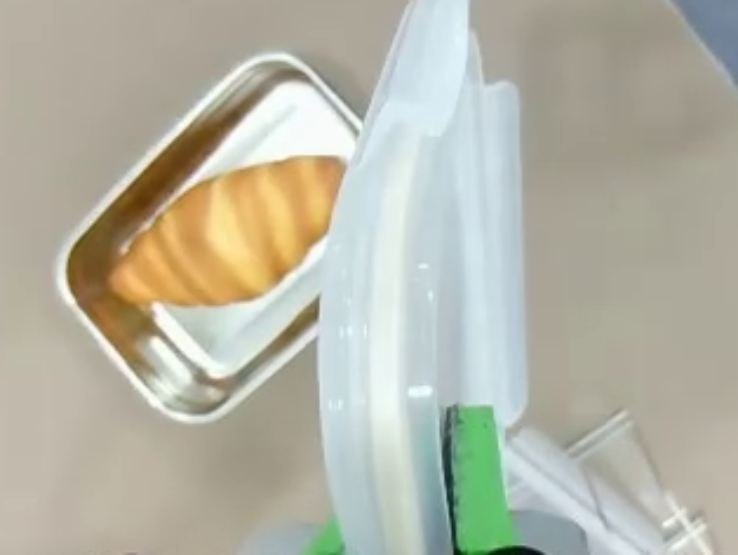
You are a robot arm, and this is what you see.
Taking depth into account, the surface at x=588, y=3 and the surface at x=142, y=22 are 25.6 cm apart.
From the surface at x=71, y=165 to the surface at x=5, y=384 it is 15.4 cm.
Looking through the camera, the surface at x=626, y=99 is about 44.8 cm away.
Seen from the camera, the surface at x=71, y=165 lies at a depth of 50.2 cm.
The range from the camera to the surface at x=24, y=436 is 53.9 cm.
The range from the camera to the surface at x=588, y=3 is 44.2 cm.
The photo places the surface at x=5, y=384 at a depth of 53.5 cm.
